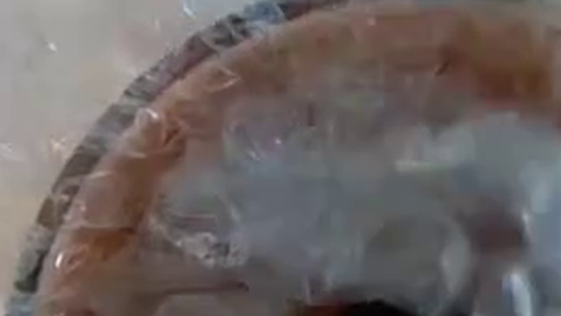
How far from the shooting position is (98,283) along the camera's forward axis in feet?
0.35

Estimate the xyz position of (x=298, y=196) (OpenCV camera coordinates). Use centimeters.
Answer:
(0.3, 0.6, 10.4)

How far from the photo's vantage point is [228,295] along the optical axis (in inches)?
4.09

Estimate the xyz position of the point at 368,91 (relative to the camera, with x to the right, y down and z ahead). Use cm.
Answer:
(1.4, -1.0, 10.7)

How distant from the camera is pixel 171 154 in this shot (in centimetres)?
10.7

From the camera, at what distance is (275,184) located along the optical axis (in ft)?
0.34

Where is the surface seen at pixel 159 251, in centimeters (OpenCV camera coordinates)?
(-1.8, 1.4, 10.6)

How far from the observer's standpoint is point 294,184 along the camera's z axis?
104 millimetres

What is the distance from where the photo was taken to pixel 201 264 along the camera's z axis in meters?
0.10

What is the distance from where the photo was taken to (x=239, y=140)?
106 mm

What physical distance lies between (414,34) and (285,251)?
0.126ft

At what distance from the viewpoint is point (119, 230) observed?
0.11 m

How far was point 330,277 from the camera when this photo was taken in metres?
0.10

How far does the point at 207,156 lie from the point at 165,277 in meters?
0.02

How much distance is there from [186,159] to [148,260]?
17mm
